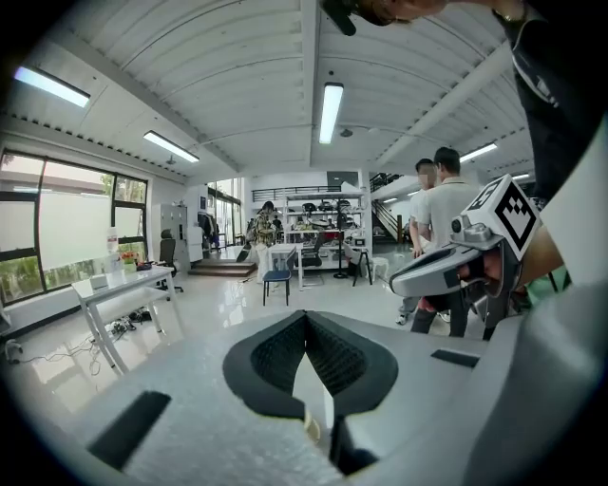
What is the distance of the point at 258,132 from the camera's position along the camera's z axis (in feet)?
7.393

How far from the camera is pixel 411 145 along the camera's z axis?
245.7 centimetres

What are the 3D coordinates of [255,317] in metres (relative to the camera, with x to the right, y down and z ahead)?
(-0.612, 0.977, 1.639)

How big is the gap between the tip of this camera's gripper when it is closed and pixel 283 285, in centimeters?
279.5

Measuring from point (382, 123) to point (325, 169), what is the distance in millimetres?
1857

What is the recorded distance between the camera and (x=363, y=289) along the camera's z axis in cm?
232.2

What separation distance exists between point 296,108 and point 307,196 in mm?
1833

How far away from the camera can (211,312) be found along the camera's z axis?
1.673 metres

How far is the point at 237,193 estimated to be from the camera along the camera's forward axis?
4824 mm

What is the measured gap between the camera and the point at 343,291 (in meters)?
2.328

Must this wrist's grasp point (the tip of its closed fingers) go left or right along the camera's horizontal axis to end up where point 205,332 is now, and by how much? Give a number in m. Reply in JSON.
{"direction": "left", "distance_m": 1.094}

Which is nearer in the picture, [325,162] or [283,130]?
[283,130]

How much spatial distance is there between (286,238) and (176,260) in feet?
9.428

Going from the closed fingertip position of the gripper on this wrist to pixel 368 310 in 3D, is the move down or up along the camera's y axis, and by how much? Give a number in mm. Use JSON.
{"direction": "down", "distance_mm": 872}

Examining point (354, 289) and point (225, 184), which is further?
point (225, 184)

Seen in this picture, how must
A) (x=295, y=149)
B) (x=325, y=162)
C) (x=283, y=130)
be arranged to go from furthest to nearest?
(x=325, y=162), (x=295, y=149), (x=283, y=130)

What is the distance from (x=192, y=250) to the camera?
140.43 inches

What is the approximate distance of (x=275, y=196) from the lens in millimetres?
4666

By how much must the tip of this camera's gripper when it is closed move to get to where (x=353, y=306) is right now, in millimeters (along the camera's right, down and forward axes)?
(690, 862, 1725)

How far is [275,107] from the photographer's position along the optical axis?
165.8 cm

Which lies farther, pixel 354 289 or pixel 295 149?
pixel 295 149

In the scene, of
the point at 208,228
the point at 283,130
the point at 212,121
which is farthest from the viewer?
the point at 208,228

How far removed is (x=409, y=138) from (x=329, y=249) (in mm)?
2867

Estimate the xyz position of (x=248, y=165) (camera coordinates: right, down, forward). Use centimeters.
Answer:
(-152.7, -207.9, 358.5)

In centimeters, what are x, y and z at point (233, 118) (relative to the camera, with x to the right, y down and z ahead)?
(-112.0, -195.5, 174.3)

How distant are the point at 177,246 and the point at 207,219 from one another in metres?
1.569

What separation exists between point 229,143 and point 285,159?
4.822ft
